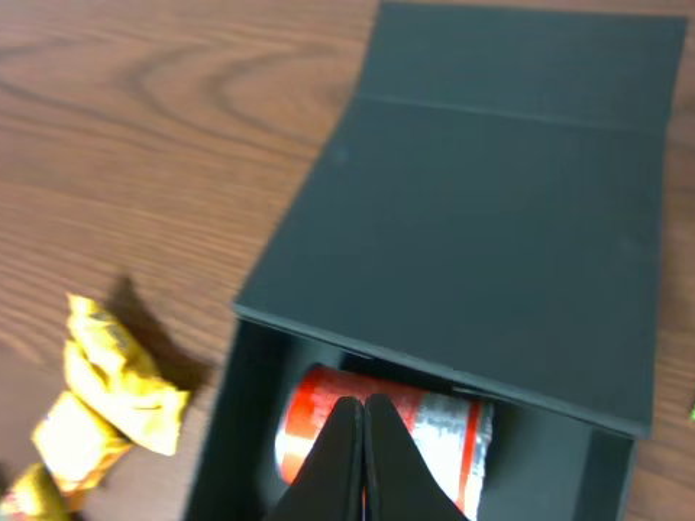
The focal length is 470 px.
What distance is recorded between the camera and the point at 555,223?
0.25m

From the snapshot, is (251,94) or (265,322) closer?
(265,322)

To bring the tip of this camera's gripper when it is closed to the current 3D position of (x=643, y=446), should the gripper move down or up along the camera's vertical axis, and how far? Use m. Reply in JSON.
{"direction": "down", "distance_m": 0.068}

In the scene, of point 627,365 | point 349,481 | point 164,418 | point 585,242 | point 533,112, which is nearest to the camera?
point 349,481

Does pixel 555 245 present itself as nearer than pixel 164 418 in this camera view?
Yes

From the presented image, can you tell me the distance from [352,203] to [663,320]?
0.619 feet

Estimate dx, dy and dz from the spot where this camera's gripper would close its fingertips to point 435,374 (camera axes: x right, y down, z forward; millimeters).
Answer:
(39, 18, 122)

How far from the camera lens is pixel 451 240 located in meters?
0.25

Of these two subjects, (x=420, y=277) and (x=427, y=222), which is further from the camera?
(x=427, y=222)

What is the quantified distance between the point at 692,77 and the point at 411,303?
22.2cm

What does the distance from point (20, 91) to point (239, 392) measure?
385 millimetres

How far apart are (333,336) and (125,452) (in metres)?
0.22

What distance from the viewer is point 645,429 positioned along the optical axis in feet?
0.61

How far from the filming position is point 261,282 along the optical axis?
25.5cm

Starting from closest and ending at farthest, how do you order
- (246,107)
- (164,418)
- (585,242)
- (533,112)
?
(585,242)
(533,112)
(164,418)
(246,107)

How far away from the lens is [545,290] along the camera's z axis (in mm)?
226

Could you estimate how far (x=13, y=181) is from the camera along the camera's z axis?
42.9cm

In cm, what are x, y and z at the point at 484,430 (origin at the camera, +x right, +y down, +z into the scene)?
(6.5, 8.1, 22.2)

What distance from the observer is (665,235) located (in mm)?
266

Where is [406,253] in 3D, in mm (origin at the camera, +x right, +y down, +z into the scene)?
(31, -3, 250)

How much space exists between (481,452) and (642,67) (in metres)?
0.25

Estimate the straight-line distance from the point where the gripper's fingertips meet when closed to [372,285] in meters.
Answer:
0.15

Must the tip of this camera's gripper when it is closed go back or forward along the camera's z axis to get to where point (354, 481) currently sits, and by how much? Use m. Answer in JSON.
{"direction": "back", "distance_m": 0.024}

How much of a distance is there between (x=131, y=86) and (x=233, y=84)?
102 mm

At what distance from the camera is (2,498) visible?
37.6 cm

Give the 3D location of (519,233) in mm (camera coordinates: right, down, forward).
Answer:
(91, -14, 247)

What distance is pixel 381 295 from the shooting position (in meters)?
0.24
